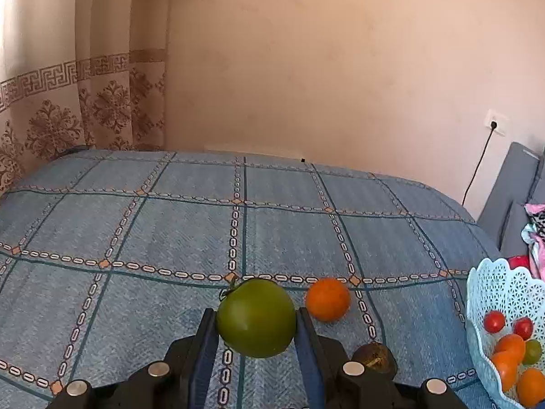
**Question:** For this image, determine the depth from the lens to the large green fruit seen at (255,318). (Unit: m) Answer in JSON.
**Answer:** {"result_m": 0.108}

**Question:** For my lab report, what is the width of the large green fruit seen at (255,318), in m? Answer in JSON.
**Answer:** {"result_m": 0.034}

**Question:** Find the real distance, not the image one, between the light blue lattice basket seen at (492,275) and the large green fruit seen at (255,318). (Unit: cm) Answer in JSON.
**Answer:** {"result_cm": 31.1}

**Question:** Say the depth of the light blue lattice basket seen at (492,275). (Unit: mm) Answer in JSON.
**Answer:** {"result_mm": 242}

